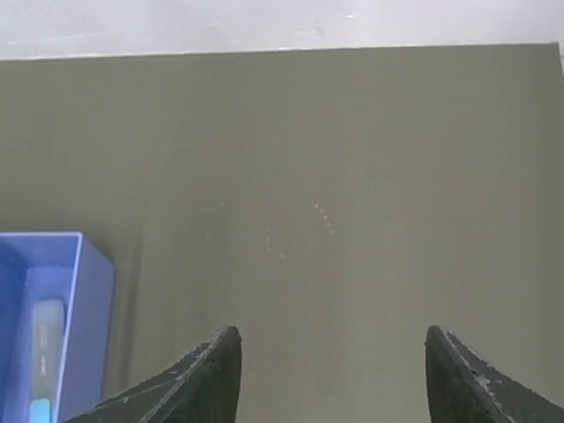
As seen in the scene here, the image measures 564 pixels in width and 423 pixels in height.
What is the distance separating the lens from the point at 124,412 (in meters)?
0.09

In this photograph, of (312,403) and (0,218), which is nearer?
(312,403)

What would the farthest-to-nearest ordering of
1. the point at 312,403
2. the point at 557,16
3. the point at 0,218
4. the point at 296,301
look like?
the point at 0,218 > the point at 557,16 > the point at 296,301 > the point at 312,403

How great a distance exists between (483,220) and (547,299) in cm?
7.8

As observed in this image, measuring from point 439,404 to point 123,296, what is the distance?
37.4 centimetres

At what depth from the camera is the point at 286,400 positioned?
407 millimetres

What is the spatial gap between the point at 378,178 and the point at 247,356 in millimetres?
176

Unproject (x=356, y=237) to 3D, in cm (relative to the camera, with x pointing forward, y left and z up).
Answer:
(45.0, -5.9, -2.0)

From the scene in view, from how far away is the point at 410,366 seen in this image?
40.4cm

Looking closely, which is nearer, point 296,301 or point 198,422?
point 198,422

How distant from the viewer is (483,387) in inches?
3.69

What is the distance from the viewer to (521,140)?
46.3 cm

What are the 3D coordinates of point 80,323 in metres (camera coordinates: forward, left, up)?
(0.400, 0.136, -0.076)

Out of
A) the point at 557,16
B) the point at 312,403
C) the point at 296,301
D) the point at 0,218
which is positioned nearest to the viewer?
the point at 312,403

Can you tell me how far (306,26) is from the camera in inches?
19.76

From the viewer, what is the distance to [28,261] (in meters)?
0.45

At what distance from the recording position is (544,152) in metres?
0.46

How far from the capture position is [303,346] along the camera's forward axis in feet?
1.38

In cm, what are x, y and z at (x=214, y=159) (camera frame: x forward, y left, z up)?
(49.4, 5.5, 4.2)

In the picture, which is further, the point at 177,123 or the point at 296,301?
the point at 177,123

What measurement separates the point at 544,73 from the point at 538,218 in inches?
5.39

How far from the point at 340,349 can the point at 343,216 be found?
0.349 ft

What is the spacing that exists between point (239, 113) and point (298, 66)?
0.07 meters
